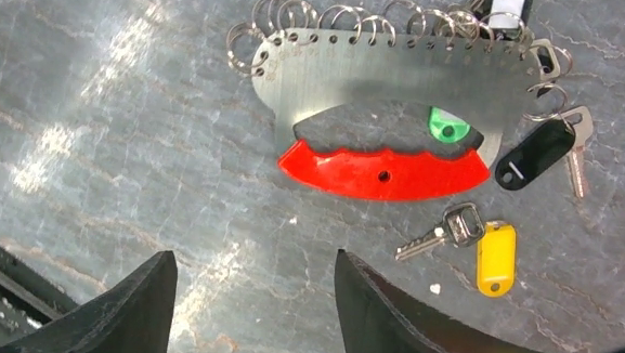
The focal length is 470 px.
**Compute the norm of the vector from the spot at pixel (606,345) to the spot at pixel (621,17).
(a) 110 mm (b) 60 mm (c) 367 mm (d) 201 mm**
d

**Which is closer: the spot at pixel (606,345), the spot at pixel (181,304)?
(a) the spot at pixel (181,304) (b) the spot at pixel (606,345)**
a

**At what distance from the camera does the spot at pixel (339,151) appear?
(a) 262 mm (b) 381 mm (c) 180 mm**
a

**How far does the spot at pixel (273,323) lie from the point of view of this shot?
(a) 550 mm (b) 282 mm**
b

**What's the distance from my viewpoint to the spot at pixel (492,2)?
(a) 250 mm (b) 133 mm**
a

**What's the z-distance of the spot at pixel (621,17) from the camera?
(a) 189 mm (b) 273 mm**
b

**If I'm looking through this camera, how far away is the spot at pixel (314,342)?
(a) 288 mm (b) 555 mm (c) 1069 mm**
a

